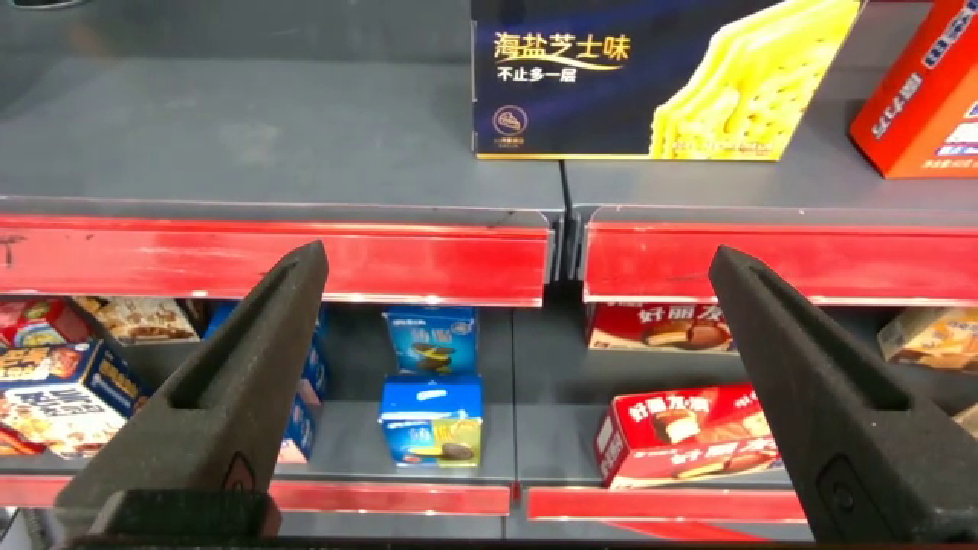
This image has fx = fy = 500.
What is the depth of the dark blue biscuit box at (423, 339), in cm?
54.7
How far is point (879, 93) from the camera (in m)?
0.24
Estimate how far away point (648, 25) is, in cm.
20.2
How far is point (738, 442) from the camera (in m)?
0.47
